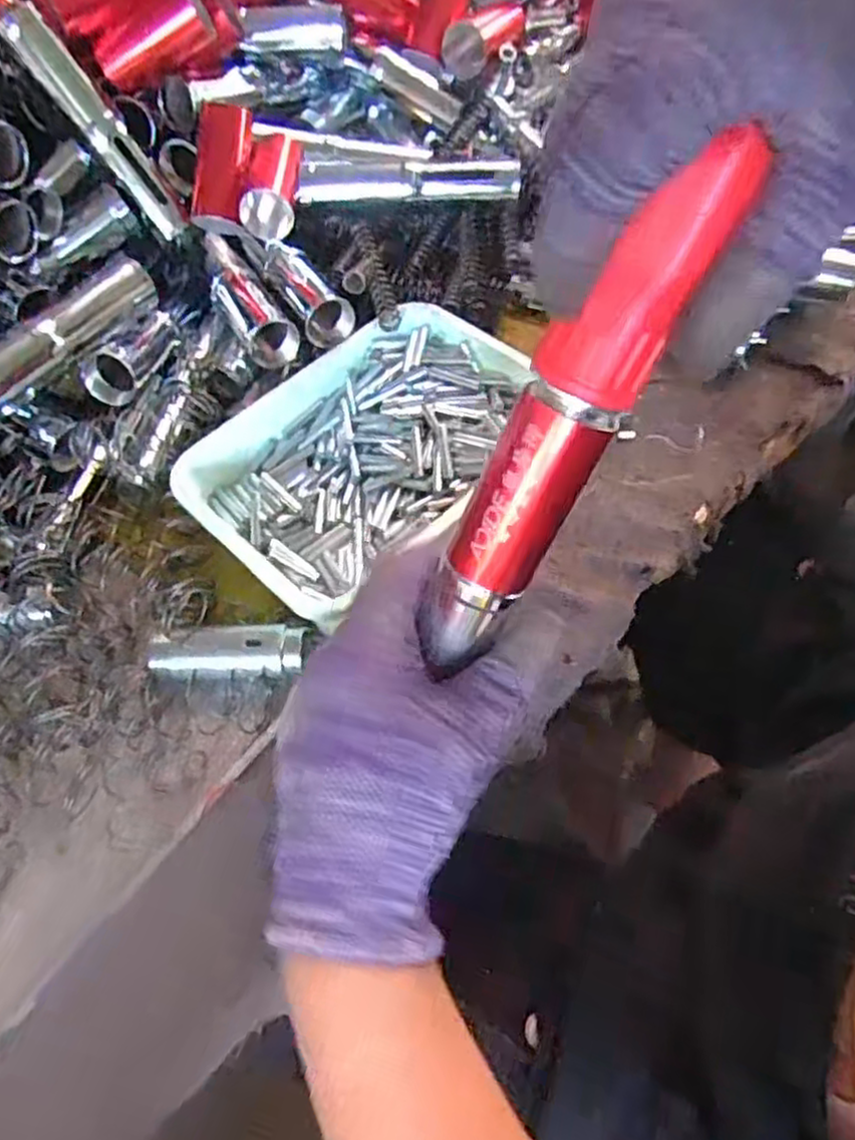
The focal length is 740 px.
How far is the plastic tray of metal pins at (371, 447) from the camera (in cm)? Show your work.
Endpoints: (237, 559), (488, 335)
Physical size ~ 17.0 cm
Size in the image = sqrt((488 - 237)**2 + (559 - 335)**2) = 336 px
Distance = focal length * physical size / size in the image = 740 * 17.0 / 336 = 37.4 cm
